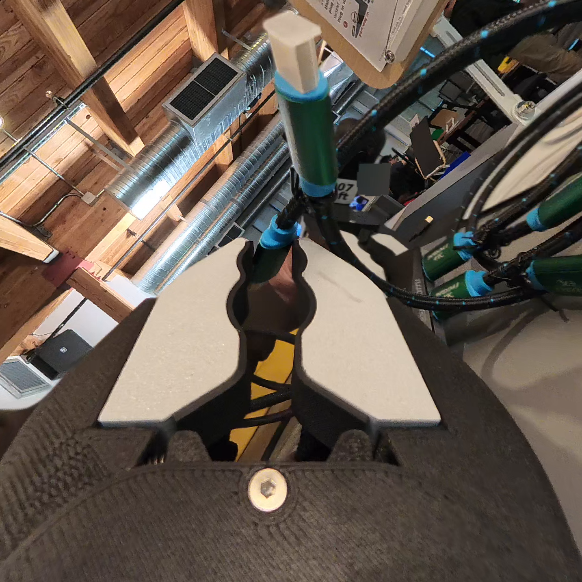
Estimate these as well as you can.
### How far from the camera would you say the surface at (29,366) is?
Somewhere near 3648 mm.

### distance from camera to the capped green plug seen at (305,135)?
I'd estimate 79 mm.

### How far off is the surface at (294,452) from the capped green plug seen at (305,135)?
approx 297 mm

### Which is nearer to the camera, would you say: the surface at (174,359) or the surface at (39,312)?
The surface at (174,359) is the nearer one.

### How far back from the lens is the surface at (520,299)?
156 mm from the camera.

### What's the range from the camera to the surface at (294,452)?
It's about 312 mm away.

### In this photo, does the surface at (368,296) lie less than 200 mm from the point the shot was taken from?
Yep

### Find the depth of the surface at (394,327).
It's 87 mm away.

